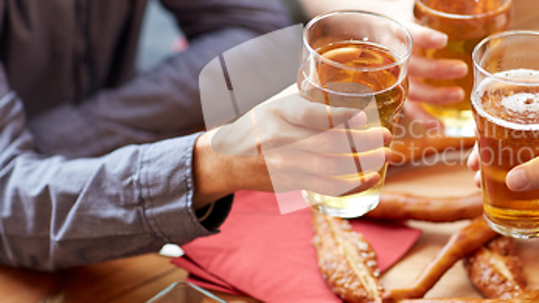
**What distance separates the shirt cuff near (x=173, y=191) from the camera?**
~854 mm

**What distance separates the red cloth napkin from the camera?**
~908 mm

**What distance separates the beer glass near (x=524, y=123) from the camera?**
~768 mm

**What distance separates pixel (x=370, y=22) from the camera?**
~813 mm

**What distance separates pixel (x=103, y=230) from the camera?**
~878 mm

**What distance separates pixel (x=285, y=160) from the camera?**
~784 mm

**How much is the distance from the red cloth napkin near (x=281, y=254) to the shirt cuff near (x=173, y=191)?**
~109 mm

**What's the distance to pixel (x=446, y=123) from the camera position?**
~1007 mm

